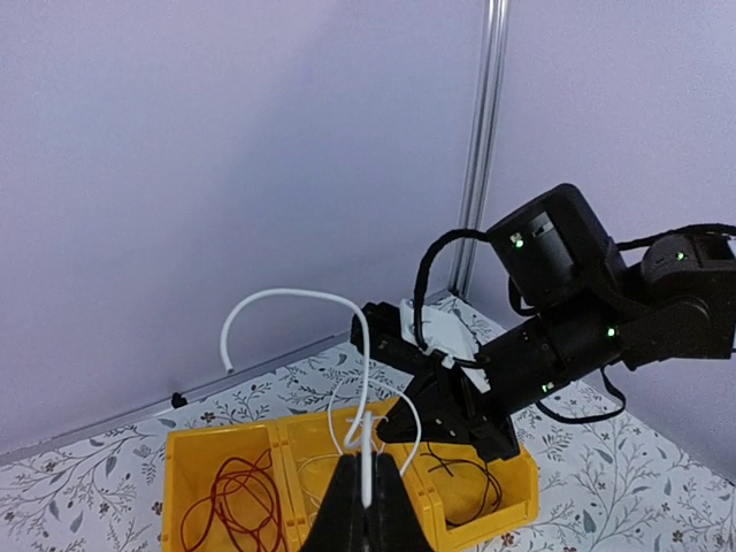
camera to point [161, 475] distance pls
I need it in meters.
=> Roughly 0.380 meters.
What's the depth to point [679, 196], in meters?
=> Roughly 0.409 meters.
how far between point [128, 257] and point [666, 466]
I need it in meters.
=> Roughly 0.754 meters.
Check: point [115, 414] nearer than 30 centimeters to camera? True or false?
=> False.
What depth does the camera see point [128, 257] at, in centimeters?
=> Roughly 39.6 centimeters.
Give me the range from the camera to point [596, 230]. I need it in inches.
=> Roughly 8.3 inches.
